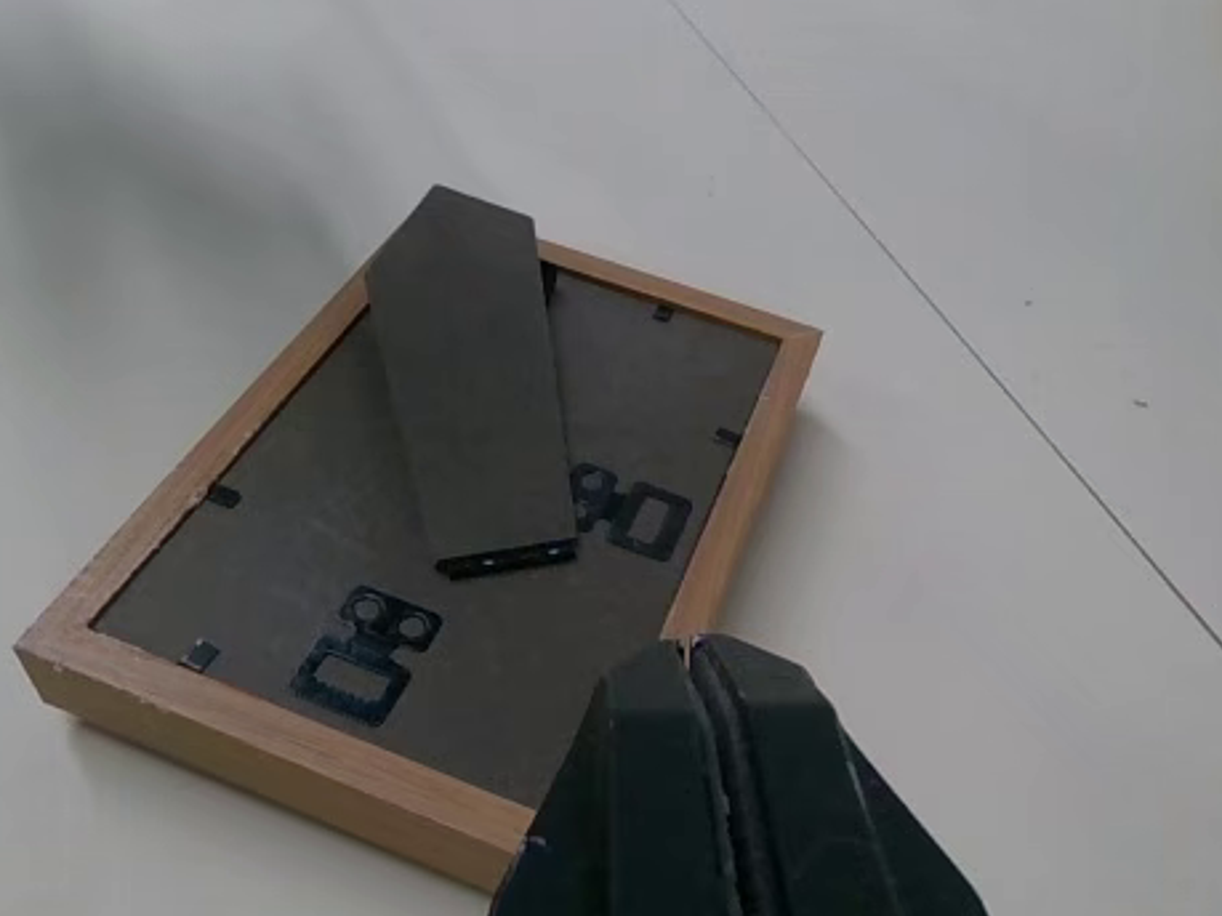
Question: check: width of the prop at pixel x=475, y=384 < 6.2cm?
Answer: Yes.

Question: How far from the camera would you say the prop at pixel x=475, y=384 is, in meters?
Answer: It's about 0.238m away.

